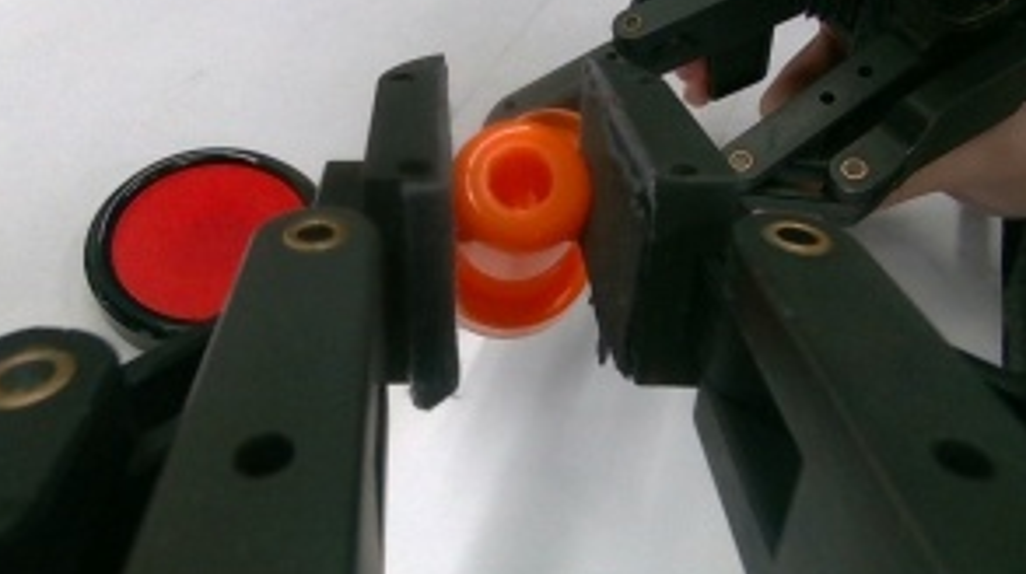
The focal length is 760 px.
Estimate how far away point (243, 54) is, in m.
0.284
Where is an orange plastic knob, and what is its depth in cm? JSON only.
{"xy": [520, 180], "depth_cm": 10.3}
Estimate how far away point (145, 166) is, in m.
0.244
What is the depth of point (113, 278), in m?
0.202
